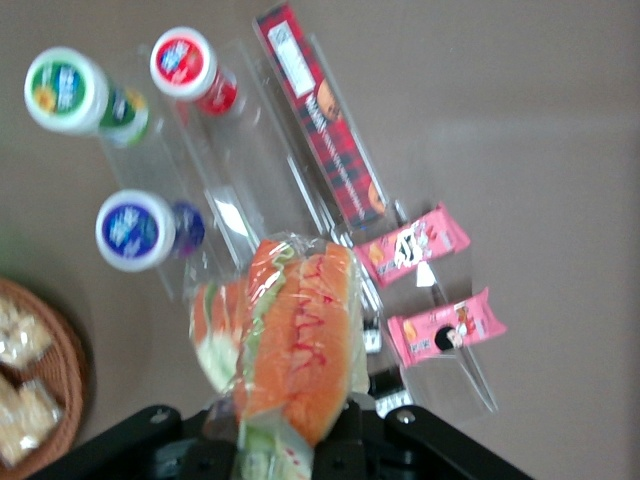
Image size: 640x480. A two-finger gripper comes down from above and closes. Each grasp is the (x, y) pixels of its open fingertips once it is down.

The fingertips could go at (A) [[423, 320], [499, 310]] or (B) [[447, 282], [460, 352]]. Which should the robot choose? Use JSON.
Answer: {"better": "B", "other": "finger_hits_object"}

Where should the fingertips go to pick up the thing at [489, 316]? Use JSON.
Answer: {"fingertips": [[431, 288], [446, 357]]}

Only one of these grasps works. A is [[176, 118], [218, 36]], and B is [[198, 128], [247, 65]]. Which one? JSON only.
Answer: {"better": "A", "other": "slips"}

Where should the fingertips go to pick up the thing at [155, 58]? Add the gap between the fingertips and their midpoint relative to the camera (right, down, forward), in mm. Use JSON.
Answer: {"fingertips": [[166, 106], [221, 43]], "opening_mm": 79, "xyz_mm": [-124, -157, 364]}

